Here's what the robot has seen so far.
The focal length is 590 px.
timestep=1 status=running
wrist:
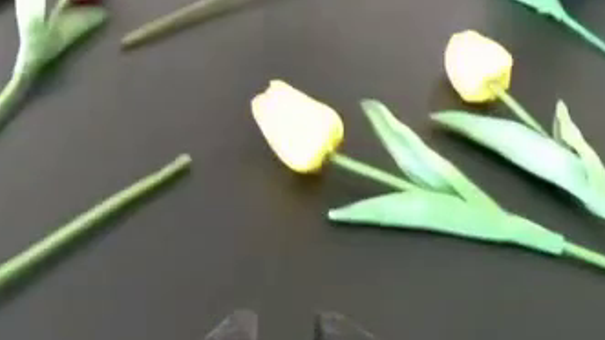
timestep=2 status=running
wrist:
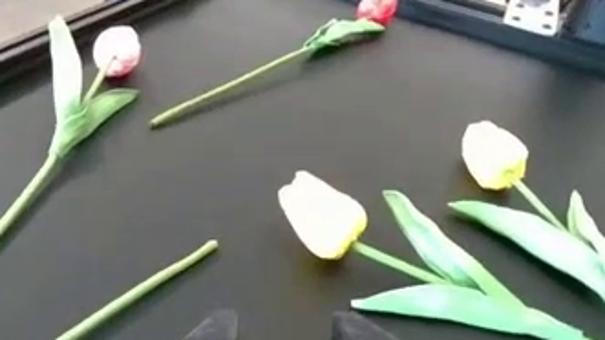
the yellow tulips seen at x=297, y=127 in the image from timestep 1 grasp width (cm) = 3
